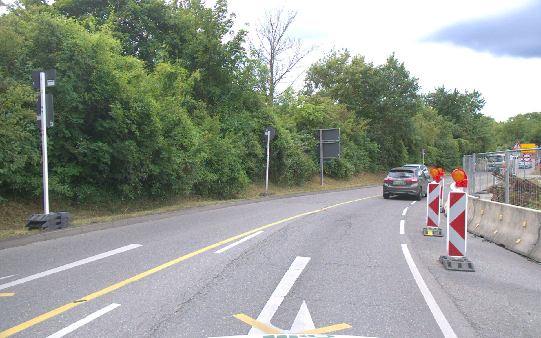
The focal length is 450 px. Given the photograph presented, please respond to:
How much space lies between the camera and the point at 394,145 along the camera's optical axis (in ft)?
144

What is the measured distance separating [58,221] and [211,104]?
45.8 feet

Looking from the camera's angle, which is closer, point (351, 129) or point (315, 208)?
point (315, 208)

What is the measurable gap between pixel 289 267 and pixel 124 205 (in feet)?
26.8

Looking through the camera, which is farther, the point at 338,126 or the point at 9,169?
the point at 338,126

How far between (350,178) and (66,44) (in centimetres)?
2683

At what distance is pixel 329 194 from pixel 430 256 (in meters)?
15.7

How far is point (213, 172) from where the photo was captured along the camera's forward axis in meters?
18.2

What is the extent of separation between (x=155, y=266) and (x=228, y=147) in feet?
38.5

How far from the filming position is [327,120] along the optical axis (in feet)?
114

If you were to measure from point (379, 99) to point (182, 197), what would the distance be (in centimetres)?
2802

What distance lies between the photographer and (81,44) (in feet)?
36.1

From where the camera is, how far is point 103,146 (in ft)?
37.9

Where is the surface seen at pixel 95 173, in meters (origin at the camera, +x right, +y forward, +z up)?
(-5.02, 12.73, -0.18)

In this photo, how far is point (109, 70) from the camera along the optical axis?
11.9 m

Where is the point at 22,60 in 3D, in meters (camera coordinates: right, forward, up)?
(-5.98, 10.81, 2.39)

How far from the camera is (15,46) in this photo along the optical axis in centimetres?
1066

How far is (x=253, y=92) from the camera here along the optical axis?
73.1ft

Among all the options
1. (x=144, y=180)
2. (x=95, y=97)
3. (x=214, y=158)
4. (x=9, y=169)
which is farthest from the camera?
(x=214, y=158)

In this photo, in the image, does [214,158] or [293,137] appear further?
[293,137]

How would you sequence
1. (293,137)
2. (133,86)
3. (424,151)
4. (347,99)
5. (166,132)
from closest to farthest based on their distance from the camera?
(133,86) < (166,132) < (293,137) < (347,99) < (424,151)

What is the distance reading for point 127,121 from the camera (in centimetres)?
1267

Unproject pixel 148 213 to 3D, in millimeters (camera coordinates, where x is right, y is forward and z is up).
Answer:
(-3375, 12128, -1210)
